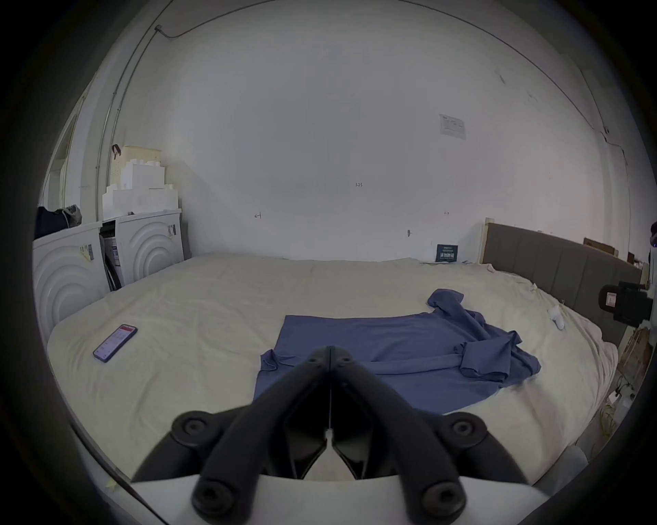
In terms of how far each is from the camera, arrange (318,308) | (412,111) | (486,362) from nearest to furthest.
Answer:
(486,362)
(318,308)
(412,111)

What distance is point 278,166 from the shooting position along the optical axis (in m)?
1.097

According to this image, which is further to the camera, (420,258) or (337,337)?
(420,258)

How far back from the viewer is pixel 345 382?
0.243ft

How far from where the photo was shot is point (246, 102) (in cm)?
96.1

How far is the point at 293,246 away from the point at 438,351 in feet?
3.375

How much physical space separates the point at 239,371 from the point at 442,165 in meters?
1.446

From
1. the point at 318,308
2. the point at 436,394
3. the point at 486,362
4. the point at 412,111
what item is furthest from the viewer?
the point at 412,111

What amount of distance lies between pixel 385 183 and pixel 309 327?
0.985 metres

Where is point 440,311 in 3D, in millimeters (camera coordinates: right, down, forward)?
(343, 148, 521)

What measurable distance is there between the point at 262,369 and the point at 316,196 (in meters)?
1.021

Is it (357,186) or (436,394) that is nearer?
(436,394)

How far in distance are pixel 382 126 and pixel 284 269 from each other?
1044 millimetres

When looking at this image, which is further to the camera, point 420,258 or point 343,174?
point 420,258

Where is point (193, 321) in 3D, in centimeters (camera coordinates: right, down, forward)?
(-38.4, 16.7, 44.7)

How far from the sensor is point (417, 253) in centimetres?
119.9

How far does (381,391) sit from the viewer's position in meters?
0.065

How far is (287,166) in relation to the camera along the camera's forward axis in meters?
1.095

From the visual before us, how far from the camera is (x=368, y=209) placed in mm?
1143

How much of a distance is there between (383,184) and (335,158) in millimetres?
332

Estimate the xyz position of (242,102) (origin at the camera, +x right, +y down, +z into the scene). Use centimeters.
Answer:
(-61.2, -113.3, 96.0)

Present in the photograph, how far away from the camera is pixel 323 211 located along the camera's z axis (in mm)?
1160

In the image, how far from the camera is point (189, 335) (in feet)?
1.275
